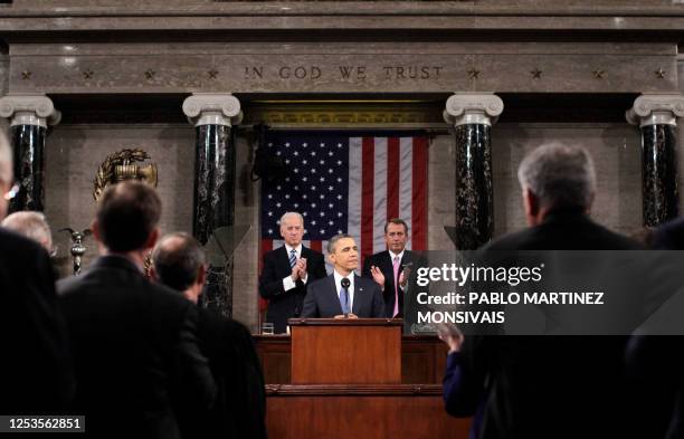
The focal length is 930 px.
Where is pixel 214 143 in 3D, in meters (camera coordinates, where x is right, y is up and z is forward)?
(-1.54, 0.92, 11.20)

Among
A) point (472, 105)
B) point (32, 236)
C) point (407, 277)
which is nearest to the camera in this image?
point (32, 236)

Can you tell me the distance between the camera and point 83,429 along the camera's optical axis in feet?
8.80

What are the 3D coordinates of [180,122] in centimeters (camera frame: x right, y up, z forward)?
(-213, 129, 1227)

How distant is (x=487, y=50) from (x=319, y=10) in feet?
6.93

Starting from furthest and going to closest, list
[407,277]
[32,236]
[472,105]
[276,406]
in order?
[472,105]
[407,277]
[276,406]
[32,236]

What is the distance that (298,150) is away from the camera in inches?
475

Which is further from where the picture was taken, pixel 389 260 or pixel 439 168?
pixel 439 168

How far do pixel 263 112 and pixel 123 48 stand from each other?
6.35ft

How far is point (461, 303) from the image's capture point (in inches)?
164

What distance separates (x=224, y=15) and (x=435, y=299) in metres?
5.39

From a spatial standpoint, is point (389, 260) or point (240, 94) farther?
point (240, 94)

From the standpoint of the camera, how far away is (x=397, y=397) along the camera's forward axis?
5469 mm

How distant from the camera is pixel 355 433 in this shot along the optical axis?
5.41m

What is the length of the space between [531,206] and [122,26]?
30.7ft

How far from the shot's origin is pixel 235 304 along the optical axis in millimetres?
11891

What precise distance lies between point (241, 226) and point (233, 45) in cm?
228

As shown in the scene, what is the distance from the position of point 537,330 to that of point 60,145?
1056 centimetres

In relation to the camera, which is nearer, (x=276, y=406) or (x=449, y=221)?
(x=276, y=406)

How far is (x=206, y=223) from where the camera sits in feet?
36.3

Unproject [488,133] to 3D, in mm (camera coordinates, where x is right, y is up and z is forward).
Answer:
(1784, 1045, 11273)

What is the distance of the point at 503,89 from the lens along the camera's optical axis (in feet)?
37.0

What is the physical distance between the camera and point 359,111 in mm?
12125
